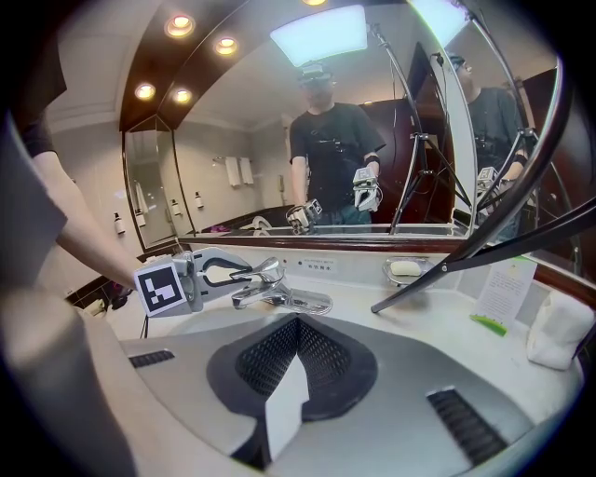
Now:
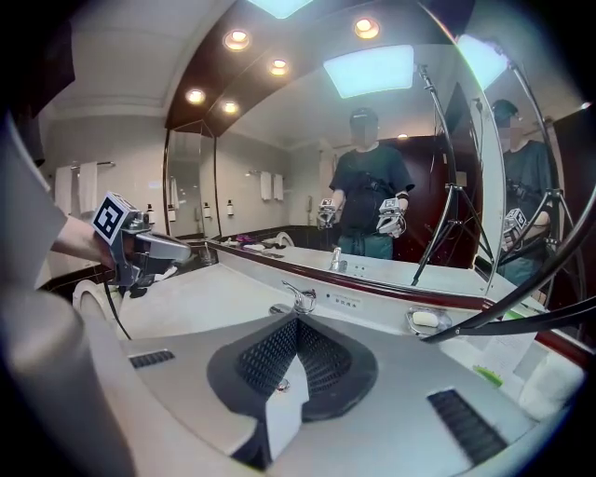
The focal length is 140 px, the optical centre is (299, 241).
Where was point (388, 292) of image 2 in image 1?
[361, 246]
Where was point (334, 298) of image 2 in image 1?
[307, 264]
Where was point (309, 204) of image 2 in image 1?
[281, 183]
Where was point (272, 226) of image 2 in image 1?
[247, 213]
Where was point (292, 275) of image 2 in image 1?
[262, 249]
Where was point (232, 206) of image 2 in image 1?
[200, 198]
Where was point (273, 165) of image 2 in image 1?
[237, 149]
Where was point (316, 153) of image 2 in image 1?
[280, 130]
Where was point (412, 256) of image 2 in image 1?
[389, 219]
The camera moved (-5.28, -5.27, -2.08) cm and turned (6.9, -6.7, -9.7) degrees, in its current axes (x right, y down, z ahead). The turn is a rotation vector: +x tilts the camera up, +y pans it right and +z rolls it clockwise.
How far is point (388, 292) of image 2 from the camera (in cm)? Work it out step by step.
Match in image 1: (361, 246)
Lens distortion: too large to triangulate
Depth ≈ 30.1 cm
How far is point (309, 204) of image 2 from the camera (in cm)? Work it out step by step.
Match in image 1: (281, 183)
Lens distortion: small
Corrected for the turn = (281, 183) rotated by (-6.9, 6.7, 9.7) degrees = (306, 201)
Parallax in x = 306 − 309 = -3 px, too small to triangulate
Depth ≈ 196.3 cm
